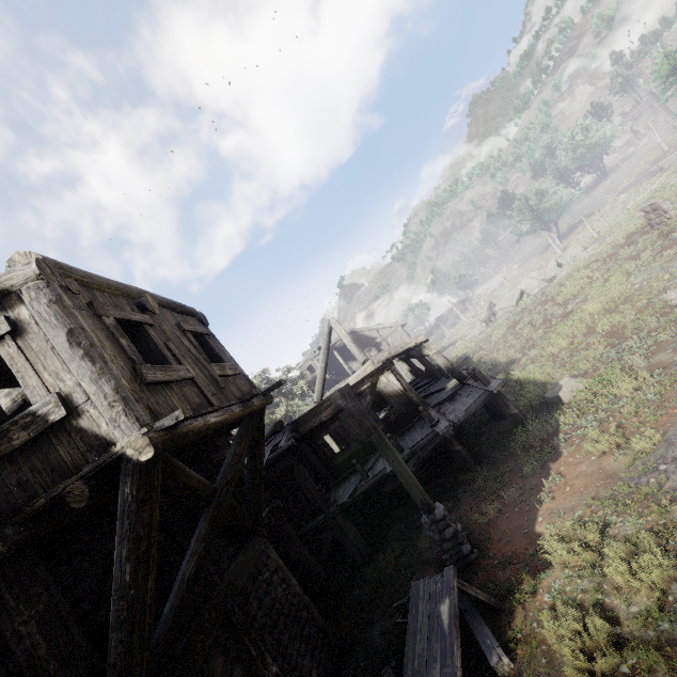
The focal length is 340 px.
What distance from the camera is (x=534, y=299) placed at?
77.8 ft

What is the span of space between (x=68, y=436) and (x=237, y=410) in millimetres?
2791

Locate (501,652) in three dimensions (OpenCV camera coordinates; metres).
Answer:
(2.41, 4.66, 5.06)

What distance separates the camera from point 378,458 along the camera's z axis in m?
12.9

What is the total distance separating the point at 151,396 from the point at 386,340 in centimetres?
3472

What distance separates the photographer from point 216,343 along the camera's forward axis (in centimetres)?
865

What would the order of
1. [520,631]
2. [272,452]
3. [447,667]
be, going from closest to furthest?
[447,667] → [520,631] → [272,452]

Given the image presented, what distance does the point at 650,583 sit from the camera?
452cm

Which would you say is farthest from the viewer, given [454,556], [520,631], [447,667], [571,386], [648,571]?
[571,386]

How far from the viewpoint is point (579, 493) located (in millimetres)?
7014

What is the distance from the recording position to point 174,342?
6515mm

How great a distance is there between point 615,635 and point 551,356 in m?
12.5

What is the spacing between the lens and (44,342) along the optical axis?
168 inches

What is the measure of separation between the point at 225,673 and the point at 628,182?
6840 centimetres

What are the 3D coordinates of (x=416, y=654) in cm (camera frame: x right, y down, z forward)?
(132, 529, 572)

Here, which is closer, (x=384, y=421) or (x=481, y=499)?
(x=481, y=499)

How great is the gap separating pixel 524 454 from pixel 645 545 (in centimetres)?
513

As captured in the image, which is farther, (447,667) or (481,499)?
(481,499)

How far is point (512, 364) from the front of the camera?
17679mm

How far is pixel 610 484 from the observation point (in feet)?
21.8

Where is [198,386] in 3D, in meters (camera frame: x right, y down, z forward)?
(-2.49, 0.85, 6.06)

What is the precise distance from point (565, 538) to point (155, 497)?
264 inches

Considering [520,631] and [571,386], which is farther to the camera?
[571,386]
